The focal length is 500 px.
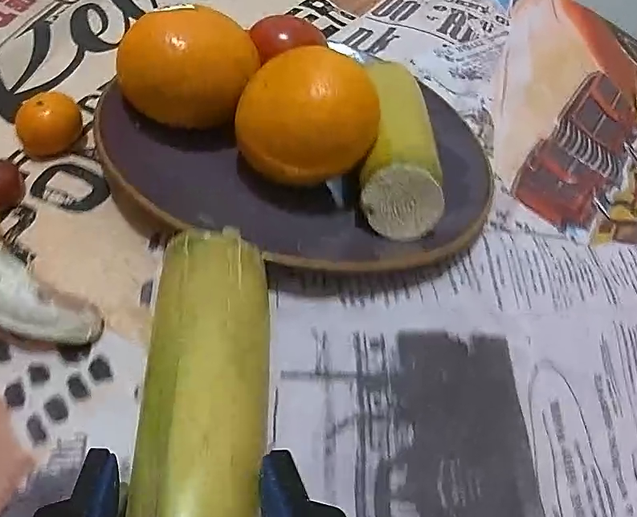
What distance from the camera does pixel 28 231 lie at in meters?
0.18

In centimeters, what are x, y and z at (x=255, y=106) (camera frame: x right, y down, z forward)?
(-2.3, -6.3, 19.8)

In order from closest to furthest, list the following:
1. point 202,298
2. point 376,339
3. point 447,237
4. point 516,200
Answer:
point 202,298 < point 376,339 < point 447,237 < point 516,200

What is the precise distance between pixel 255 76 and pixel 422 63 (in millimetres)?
177

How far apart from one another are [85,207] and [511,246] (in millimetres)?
196

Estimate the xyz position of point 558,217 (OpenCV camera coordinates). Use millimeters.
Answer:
(135, -28, 255)

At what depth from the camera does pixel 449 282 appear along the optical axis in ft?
0.69

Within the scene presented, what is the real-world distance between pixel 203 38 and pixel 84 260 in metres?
0.11

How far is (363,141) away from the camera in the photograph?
0.20 metres

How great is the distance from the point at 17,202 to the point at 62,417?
112 mm

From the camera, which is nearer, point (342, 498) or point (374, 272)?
point (342, 498)

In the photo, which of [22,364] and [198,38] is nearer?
[22,364]

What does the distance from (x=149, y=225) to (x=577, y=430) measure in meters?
0.20

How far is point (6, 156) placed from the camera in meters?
0.21

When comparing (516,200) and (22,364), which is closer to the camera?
(22,364)

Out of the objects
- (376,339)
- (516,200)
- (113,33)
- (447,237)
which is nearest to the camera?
(376,339)

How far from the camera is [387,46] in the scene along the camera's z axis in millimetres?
348

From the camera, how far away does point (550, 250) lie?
9.23 inches

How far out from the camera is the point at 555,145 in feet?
0.98

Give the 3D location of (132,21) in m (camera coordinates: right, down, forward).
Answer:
(-0.122, -0.180, 0.319)

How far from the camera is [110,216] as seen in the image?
19.7 centimetres

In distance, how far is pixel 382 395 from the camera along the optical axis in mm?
170

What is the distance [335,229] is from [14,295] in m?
0.13
